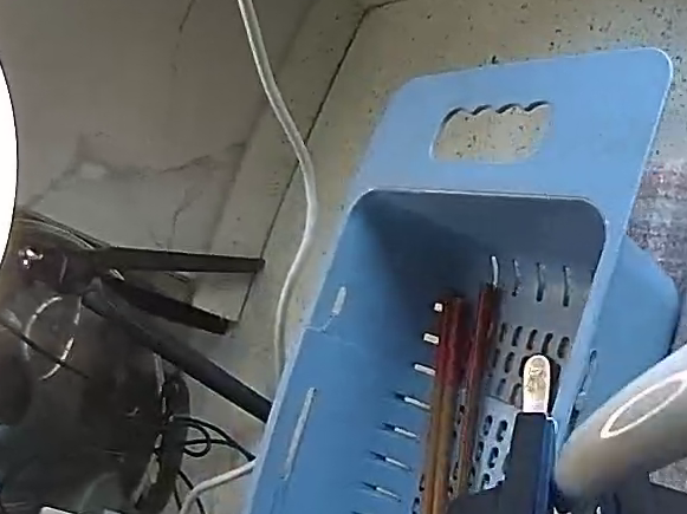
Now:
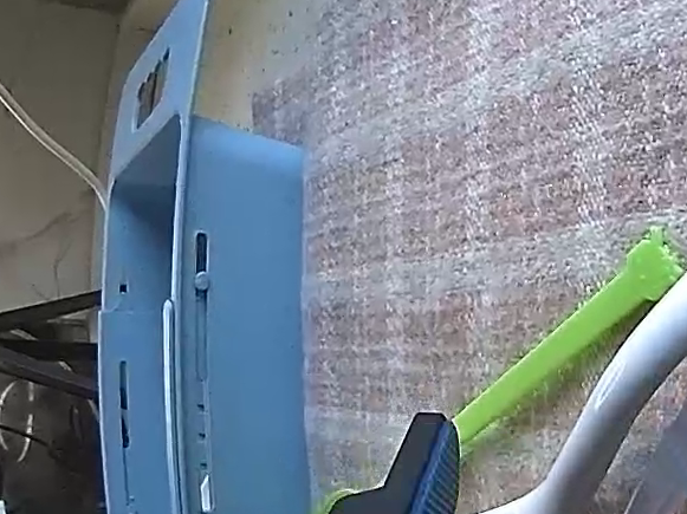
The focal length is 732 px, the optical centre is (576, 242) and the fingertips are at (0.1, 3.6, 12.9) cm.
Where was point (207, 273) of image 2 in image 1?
[585, 394]
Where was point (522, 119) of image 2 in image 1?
out of view
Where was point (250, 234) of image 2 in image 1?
[630, 362]
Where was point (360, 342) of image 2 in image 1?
out of view
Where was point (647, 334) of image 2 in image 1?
out of view
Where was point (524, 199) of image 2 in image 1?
out of view
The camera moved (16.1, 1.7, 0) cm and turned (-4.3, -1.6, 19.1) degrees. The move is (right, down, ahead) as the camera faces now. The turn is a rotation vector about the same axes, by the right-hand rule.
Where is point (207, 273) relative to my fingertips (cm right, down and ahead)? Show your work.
Match in image 1: (585, 394)
Lens distortion: too large to triangulate
Estimated depth ≈ 24.6 cm
Right of the camera ≈ -13.6 cm
Down from the camera ≈ 1.1 cm
Offset = (right, down, depth) - fingertips = (-13.6, 1.1, 24.6) - (0.1, 3.6, 12.9) = (-13.7, -2.5, 11.7) cm
If I closed now, would that point be between the fingertips? no
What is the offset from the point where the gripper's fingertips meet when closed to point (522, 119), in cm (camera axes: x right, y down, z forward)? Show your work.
Match in image 1: out of view, so can't triangulate
Estimated depth ≈ 18.7 cm
Right of the camera = (x - centre x) × depth / focal length = (522 - 576) × 18.7 / 732 = -1.4 cm
Down from the camera = (y - centre y) × depth / focal length = (119 - 242) × 18.7 / 732 = -3.1 cm
Offset = (right, down, depth) - fingertips = (-1.4, -3.1, 18.7) - (0.1, 3.6, 12.9) = (-1.5, -6.7, 5.8) cm
If I closed now, would that point be between the fingertips? no
